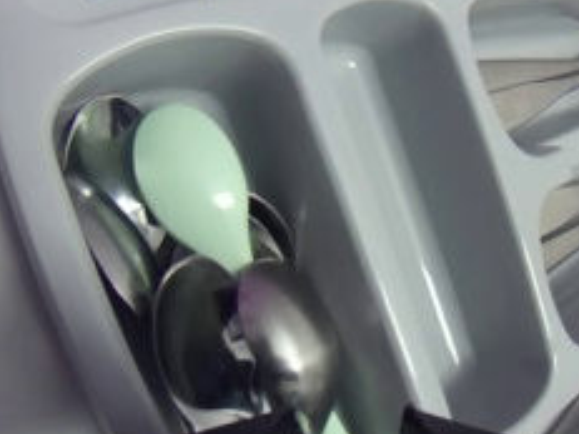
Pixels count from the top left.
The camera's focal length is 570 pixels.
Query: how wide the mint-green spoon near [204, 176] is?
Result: Approximately 0.025 meters.
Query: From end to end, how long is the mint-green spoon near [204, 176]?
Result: Best guess, 0.043 meters.
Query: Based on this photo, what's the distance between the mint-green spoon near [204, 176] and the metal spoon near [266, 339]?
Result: Estimated: 0.041 meters.
